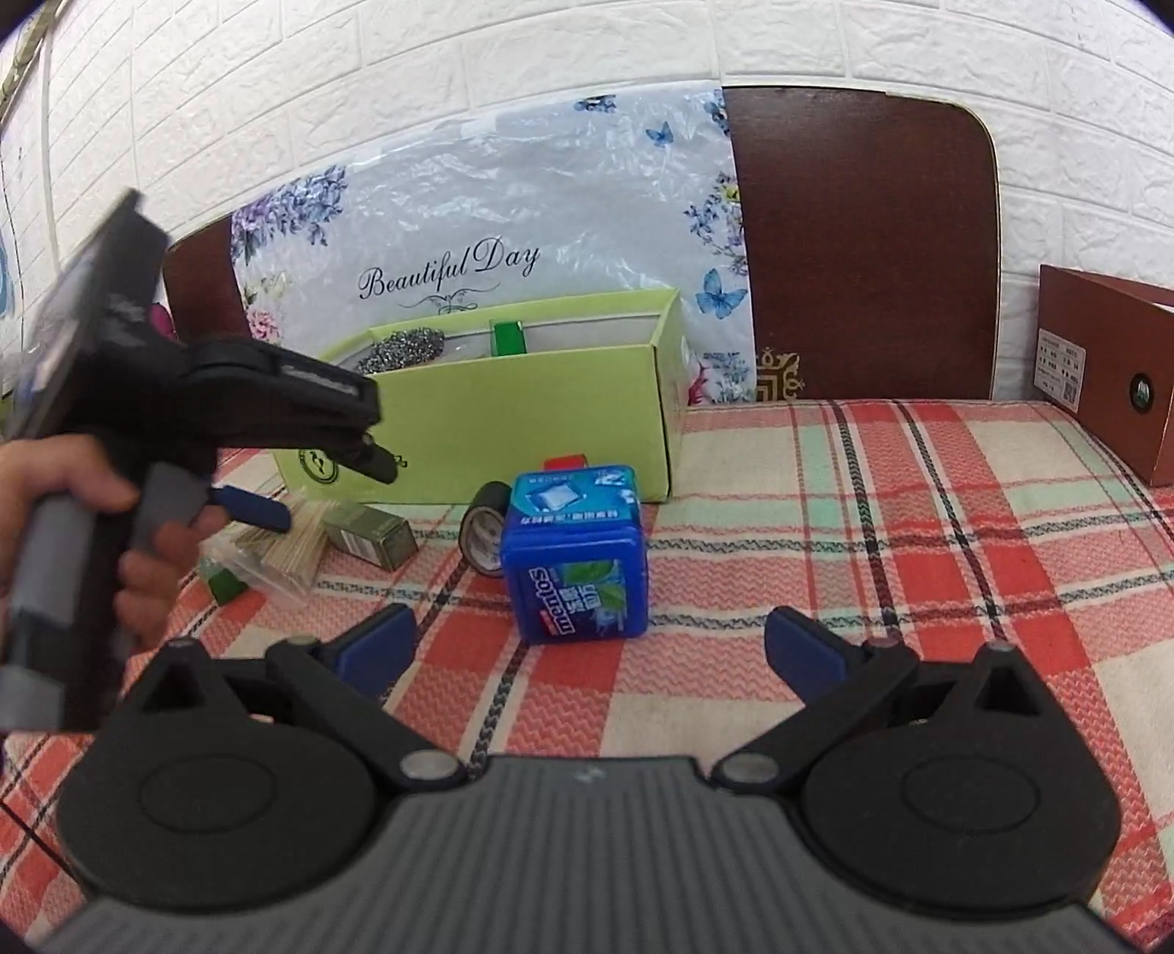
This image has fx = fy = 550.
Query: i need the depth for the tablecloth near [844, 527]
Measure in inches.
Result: roughly 10.0 inches
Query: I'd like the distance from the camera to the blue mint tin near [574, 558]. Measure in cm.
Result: roughly 19.6 centimetres
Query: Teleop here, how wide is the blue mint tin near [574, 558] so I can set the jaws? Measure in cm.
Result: roughly 5.3 centimetres
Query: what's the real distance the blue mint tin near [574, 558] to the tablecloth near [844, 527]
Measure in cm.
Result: roughly 14.7 centimetres
